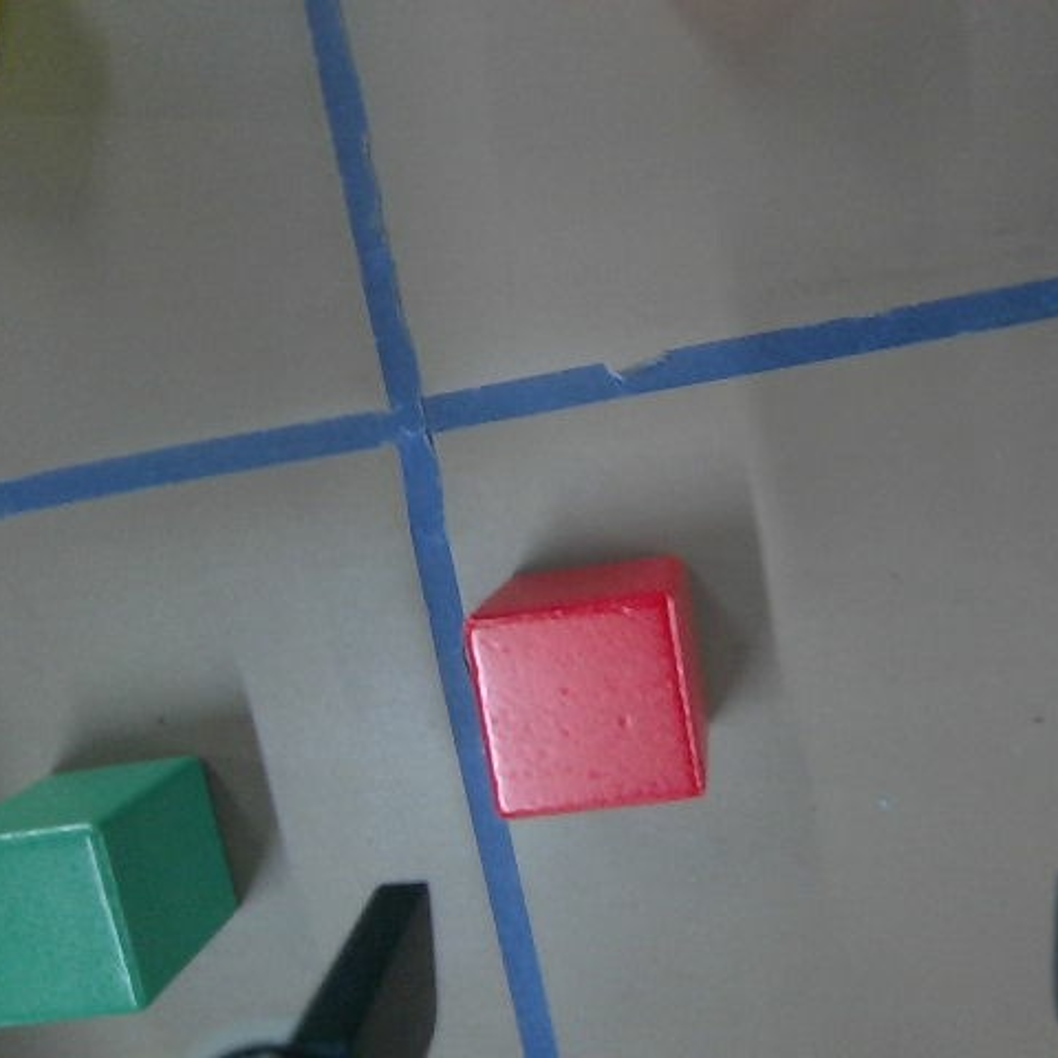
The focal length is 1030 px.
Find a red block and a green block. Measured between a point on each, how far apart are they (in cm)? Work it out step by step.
Red block: pixel (585, 673), depth ≈ 23.0 cm
Green block: pixel (91, 882), depth ≈ 24.3 cm
Gap across the image ≈ 13.0 cm
Depth gap = 24.3 − 23.0 = 1.3 cm
Distance = √(gap across the image² + depth gap²) = √(13.0² + 1.3²) = 13.1 cm
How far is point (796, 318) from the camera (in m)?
0.264
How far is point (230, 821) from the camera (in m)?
0.293
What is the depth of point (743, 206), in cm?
26.1
